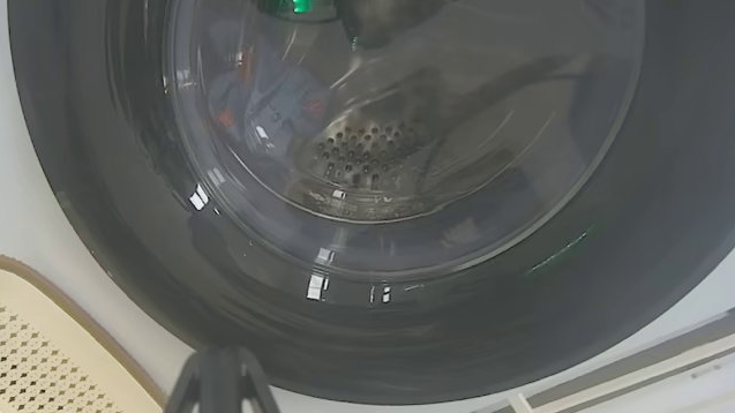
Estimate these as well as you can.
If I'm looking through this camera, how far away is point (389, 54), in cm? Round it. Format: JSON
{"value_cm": 38}

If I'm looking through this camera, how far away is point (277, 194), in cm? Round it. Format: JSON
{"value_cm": 41}

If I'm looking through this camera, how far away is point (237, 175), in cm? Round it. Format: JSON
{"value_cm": 40}

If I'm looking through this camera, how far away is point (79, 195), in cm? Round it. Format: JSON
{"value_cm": 37}

